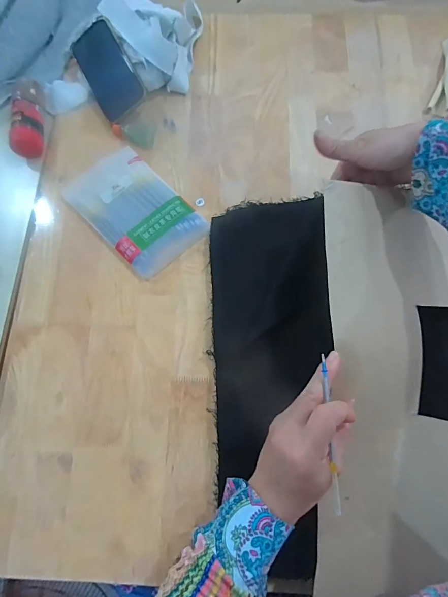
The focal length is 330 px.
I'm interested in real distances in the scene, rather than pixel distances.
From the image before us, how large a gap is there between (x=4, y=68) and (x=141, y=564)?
2.249ft

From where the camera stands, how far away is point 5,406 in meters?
0.393

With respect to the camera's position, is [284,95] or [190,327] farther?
[284,95]

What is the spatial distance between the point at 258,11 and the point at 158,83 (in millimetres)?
235

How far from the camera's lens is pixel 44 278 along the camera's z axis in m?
0.432

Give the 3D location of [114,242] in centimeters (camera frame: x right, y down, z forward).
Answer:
(-14.2, -7.3, 43.4)

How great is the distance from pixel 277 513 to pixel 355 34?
0.677 metres

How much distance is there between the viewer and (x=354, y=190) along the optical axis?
1.135ft

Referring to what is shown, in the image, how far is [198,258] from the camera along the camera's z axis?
0.439 meters

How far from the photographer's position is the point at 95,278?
0.431m

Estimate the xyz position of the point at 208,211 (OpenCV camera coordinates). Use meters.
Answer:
(-0.022, -0.118, 0.456)

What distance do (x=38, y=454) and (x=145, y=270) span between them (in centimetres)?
24.2

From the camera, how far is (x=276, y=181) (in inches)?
18.37

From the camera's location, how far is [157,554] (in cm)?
34.8

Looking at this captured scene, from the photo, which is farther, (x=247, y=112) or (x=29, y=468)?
(x=247, y=112)

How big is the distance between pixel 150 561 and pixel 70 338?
258 millimetres

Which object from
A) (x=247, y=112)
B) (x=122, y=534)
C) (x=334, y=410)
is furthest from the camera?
(x=247, y=112)

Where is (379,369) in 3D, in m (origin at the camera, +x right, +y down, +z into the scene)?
(0.149, 0.068, 0.320)

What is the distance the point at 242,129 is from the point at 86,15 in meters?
0.311

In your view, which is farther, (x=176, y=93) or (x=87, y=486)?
(x=176, y=93)

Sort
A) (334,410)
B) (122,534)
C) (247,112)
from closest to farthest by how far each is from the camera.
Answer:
(334,410), (122,534), (247,112)

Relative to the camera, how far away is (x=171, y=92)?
50.4cm

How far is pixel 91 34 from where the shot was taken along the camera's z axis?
0.493 metres
